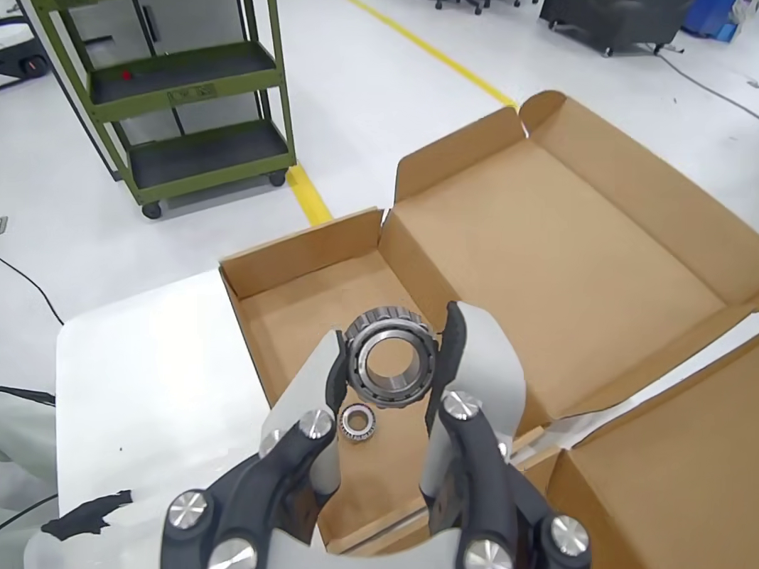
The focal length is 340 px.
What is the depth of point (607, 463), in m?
0.25
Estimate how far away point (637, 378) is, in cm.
26.6
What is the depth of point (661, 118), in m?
1.97
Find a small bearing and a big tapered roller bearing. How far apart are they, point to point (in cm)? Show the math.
Small bearing: pixel (357, 422), depth ≈ 34.8 cm
Big tapered roller bearing: pixel (390, 322), depth ≈ 12.1 cm
Offset across the image ≈ 9.9 cm
Depth offset = 34.8 - 12.1 = 22.7 cm
Distance = sqrt(offset across the image^2 + depth offset^2) = sqrt(9.9^2 + 22.7^2) = 24.8 cm
